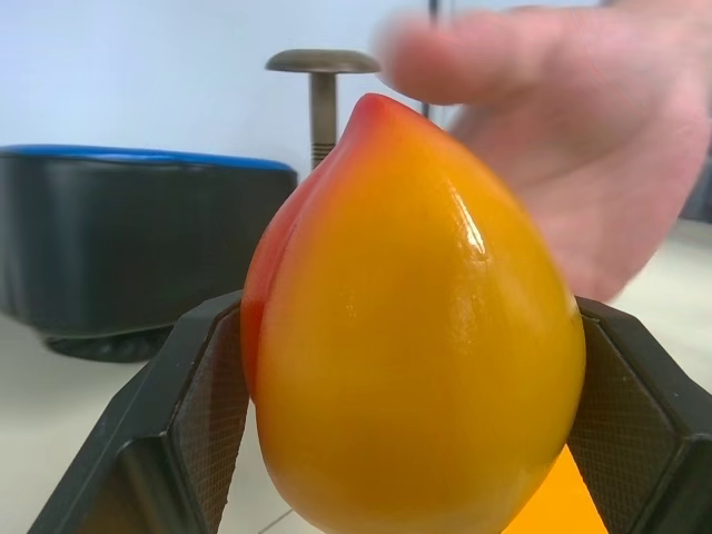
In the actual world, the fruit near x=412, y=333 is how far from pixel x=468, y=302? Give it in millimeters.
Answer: 9 mm
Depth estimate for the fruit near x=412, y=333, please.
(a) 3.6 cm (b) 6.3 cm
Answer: (b) 6.3 cm
